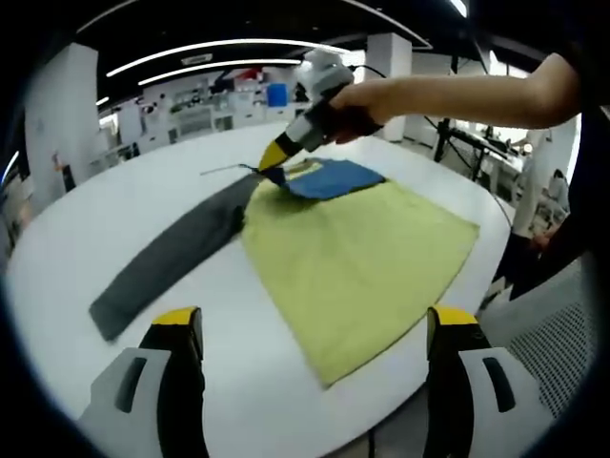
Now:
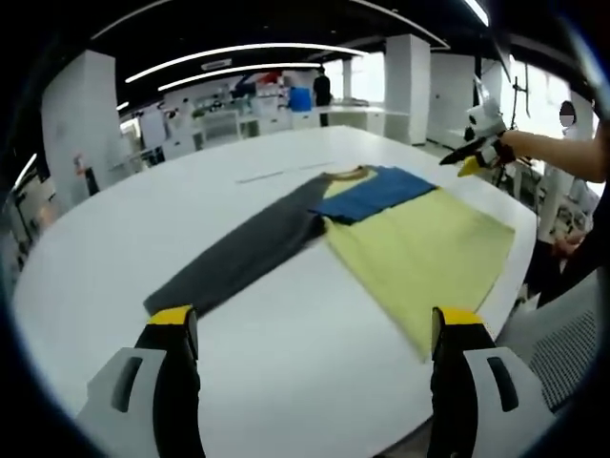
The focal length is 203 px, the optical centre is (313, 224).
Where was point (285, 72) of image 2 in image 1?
[265, 68]
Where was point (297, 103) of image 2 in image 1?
[273, 99]
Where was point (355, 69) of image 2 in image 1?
hidden
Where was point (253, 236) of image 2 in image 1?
[202, 224]
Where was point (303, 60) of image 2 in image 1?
[284, 56]
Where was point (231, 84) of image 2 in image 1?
[210, 79]
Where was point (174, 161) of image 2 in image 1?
[146, 156]
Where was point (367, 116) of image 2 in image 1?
hidden
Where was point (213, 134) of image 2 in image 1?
[188, 129]
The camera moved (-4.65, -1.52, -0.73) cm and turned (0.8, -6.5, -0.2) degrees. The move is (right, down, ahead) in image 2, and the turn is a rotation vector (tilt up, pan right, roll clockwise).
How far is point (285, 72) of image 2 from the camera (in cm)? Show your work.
Same point in image 1: (265, 68)
Lens distortion: too large to triangulate
Depth ≈ 521.7 cm
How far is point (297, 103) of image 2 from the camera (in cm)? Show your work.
Same point in image 1: (273, 99)
Lens distortion: too large to triangulate
Depth ≈ 237.8 cm
